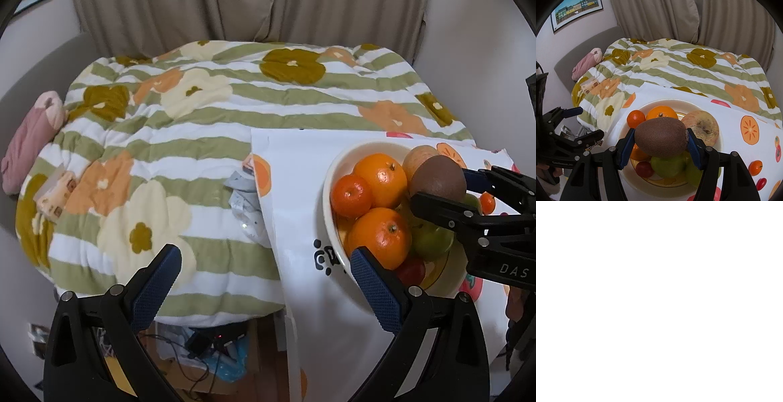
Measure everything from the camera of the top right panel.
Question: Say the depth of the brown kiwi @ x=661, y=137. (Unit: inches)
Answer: About 3.6 in.

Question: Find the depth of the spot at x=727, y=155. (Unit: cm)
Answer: About 6.2 cm.

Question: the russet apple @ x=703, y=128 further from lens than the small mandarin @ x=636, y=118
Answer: No.

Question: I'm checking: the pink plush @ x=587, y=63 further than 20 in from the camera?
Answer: Yes.

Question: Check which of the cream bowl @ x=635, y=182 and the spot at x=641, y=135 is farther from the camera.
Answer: The cream bowl @ x=635, y=182.

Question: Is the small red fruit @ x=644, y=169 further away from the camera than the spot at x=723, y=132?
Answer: No.

